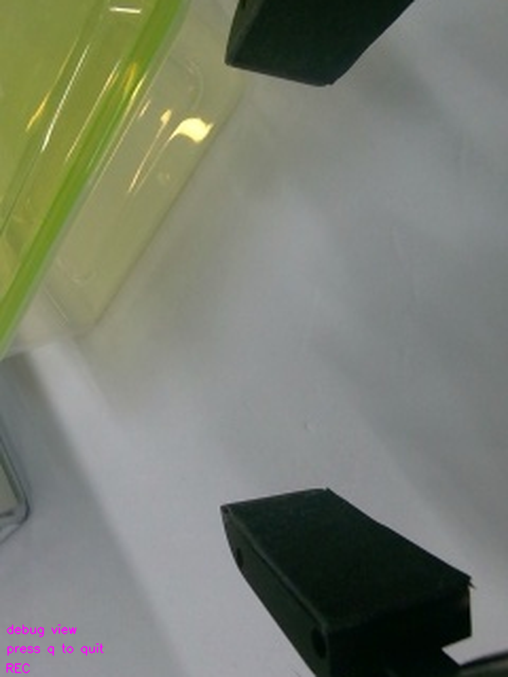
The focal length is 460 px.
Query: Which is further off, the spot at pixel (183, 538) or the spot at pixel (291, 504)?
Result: The spot at pixel (183, 538).
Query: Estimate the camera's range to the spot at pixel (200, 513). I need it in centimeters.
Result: 15.8 centimeters.
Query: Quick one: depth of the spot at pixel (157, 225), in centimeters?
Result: 16.1 centimeters.
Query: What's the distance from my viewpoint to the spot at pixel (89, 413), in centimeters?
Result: 18.5 centimeters.
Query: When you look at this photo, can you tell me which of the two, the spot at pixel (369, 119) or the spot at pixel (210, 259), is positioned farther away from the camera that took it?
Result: The spot at pixel (210, 259).
